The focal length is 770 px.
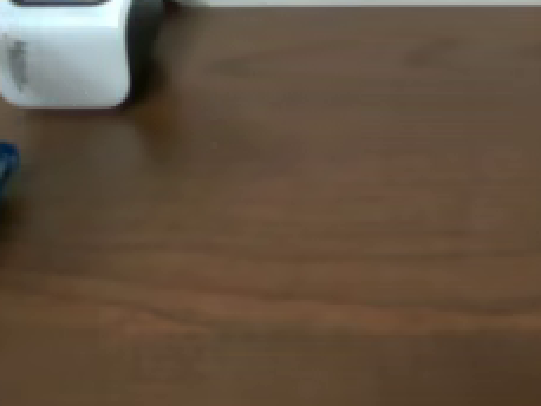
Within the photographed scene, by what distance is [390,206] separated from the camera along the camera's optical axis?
0.388m

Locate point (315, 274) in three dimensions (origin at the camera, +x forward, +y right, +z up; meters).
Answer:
(0.355, 0.021, -0.032)

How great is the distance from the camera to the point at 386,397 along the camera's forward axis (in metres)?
0.297

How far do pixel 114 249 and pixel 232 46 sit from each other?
0.727ft

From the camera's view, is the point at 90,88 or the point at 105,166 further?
the point at 90,88

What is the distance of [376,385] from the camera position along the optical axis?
301 mm

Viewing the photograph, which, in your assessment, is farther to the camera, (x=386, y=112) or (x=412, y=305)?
(x=386, y=112)

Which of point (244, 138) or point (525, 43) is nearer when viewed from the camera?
point (244, 138)

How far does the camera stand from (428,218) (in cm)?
37.6

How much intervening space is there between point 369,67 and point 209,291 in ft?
0.731

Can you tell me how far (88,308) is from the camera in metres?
0.353

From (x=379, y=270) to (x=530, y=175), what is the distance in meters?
0.109

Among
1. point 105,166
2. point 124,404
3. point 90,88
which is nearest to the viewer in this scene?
point 124,404

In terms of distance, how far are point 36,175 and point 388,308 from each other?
219 mm

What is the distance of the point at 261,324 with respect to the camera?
13.17 inches

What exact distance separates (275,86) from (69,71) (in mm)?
127

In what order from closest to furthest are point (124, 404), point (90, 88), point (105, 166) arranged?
point (124, 404)
point (105, 166)
point (90, 88)

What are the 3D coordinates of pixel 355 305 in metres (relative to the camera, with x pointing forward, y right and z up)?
(0.337, 0.038, -0.044)

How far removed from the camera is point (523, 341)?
0.309 meters

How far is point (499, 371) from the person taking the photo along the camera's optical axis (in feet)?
0.981

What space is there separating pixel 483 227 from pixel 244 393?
14.2cm

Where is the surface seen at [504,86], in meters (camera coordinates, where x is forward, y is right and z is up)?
(0.475, 0.150, 0.075)

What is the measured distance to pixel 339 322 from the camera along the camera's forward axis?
32.9 cm
